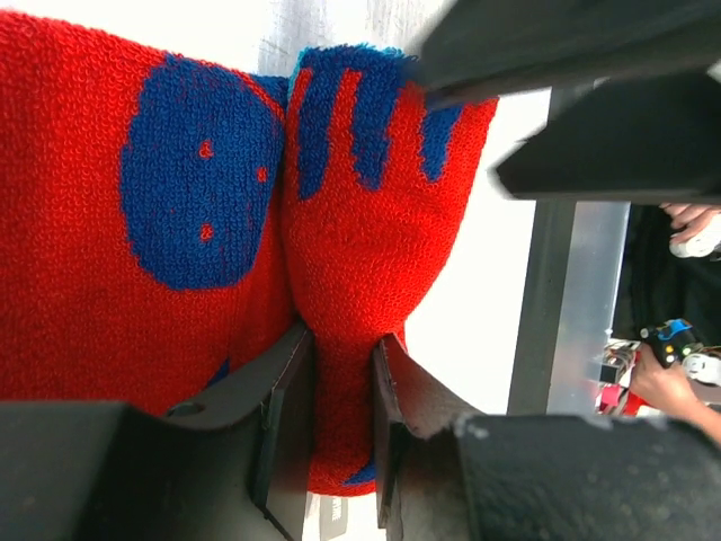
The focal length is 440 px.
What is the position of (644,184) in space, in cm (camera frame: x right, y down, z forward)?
(9.7, -3.1, 14.8)

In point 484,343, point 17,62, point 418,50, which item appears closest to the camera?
point 17,62

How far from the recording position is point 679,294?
926 mm

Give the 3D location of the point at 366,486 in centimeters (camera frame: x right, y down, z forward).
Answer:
(0.3, 6.4, 13.4)

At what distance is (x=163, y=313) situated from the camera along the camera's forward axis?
106 millimetres

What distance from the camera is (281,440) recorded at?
7.7cm

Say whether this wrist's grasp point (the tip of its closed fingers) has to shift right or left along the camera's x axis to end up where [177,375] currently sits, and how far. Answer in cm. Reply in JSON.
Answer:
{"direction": "left", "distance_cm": 4.1}

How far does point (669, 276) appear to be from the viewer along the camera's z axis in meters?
0.936

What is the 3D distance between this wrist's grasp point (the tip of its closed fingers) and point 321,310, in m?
0.031

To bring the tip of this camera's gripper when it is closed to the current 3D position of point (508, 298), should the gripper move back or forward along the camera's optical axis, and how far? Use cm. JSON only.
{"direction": "forward", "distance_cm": 18.5}

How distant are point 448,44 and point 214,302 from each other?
0.083m

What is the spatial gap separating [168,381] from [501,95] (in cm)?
10.4

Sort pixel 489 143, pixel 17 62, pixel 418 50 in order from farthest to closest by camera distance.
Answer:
pixel 489 143, pixel 418 50, pixel 17 62

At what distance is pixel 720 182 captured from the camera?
0.452ft

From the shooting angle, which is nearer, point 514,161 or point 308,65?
point 308,65

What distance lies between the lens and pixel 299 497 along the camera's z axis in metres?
0.101

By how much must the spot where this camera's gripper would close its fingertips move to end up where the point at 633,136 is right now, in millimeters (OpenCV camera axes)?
(101, -66, 4)

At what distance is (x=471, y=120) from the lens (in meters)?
0.107

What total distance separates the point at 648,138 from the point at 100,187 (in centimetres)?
16.7

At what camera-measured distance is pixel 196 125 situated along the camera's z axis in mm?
101

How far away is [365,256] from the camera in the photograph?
0.114 m

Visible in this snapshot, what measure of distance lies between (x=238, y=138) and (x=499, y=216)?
228 millimetres

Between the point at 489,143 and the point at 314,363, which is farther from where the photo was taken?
the point at 489,143

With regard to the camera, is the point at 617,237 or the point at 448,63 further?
the point at 617,237

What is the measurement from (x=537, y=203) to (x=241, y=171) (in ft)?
1.007

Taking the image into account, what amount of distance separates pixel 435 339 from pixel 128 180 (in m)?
0.183

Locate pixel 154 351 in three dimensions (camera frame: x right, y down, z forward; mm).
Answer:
(-49, 18, 107)
